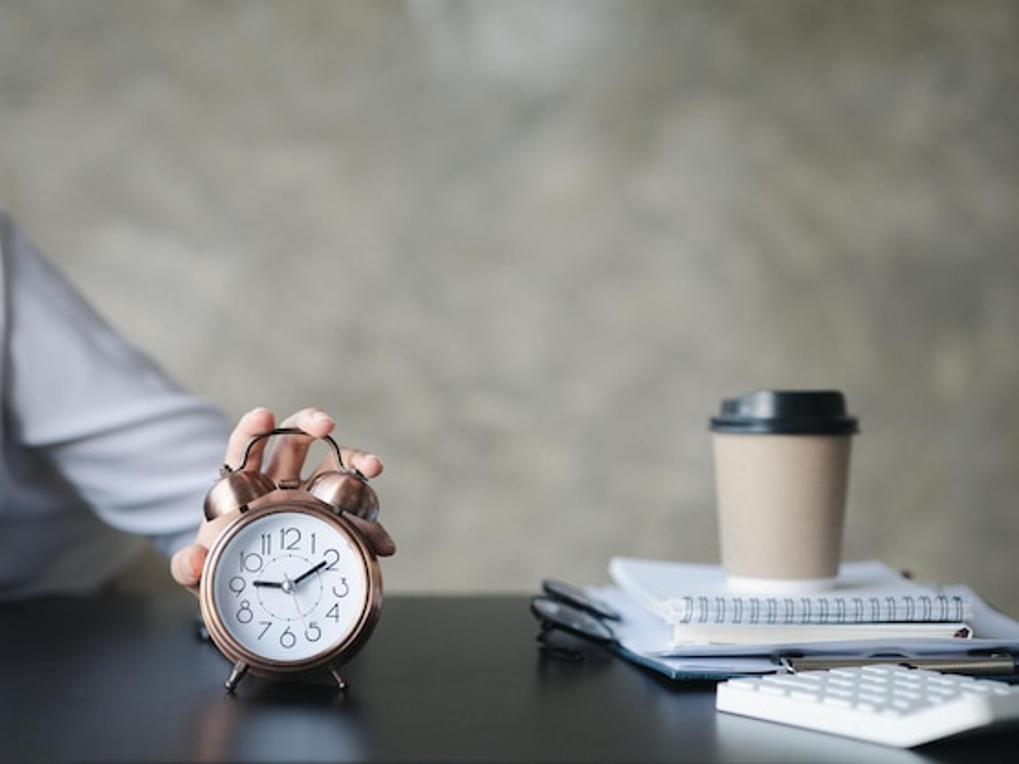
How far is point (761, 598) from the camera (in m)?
0.973
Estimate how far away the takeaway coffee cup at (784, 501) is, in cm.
110.3
